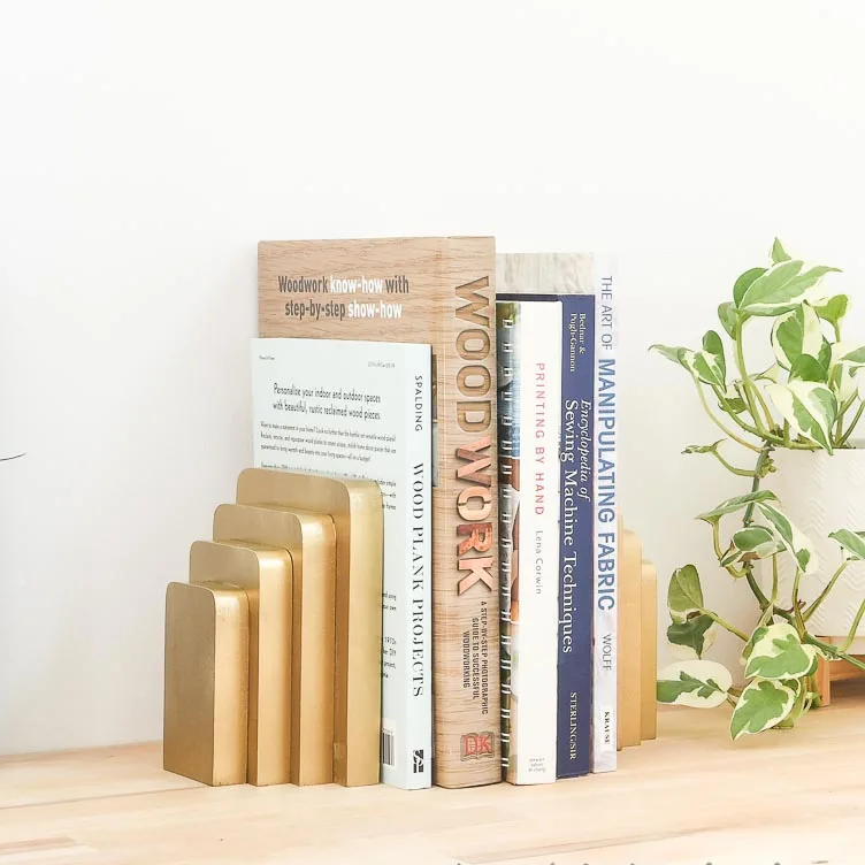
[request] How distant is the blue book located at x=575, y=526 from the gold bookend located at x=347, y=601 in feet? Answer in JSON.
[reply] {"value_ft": 0.4}
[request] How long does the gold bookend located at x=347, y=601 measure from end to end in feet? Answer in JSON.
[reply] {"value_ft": 0.5}
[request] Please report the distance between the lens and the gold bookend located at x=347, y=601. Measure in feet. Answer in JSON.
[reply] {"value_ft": 4.0}
